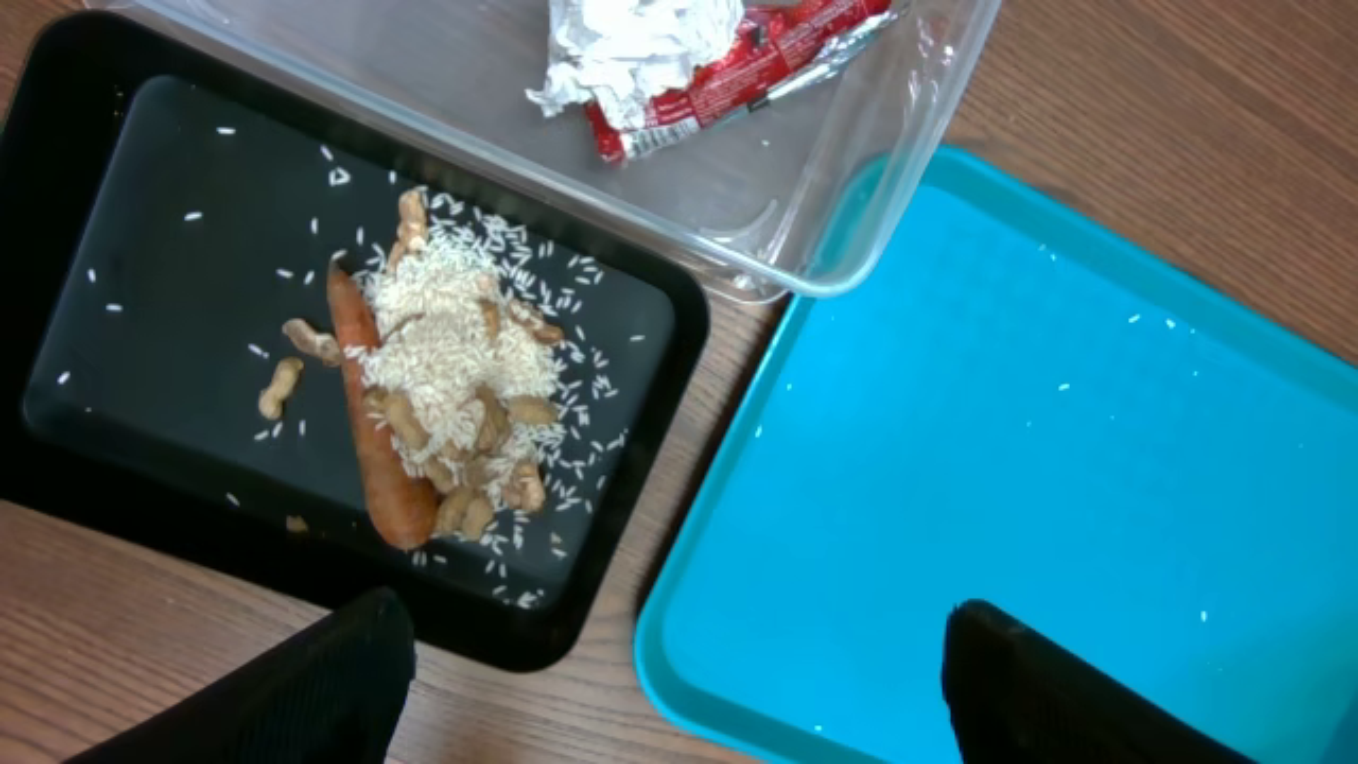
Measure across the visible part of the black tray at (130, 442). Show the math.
Actual span ≈ 19.7 cm
Opposite edges: (209, 563), (392, 140)
Span in pixels = √((392 − 209)² + (563 − 140)²) = 461 px
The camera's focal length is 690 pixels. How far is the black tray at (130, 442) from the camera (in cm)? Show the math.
Depth = focal length × actual span ÷ span in pixels = 690 × 19.7 ÷ 461 = 29.5 cm
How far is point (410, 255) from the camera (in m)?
0.30
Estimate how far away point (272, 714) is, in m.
0.06
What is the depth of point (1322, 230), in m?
0.36
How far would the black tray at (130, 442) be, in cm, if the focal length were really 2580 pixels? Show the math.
Depth = focal length × actual span ÷ span in pixels = 2580 × 19.7 ÷ 461 = 110.3 cm
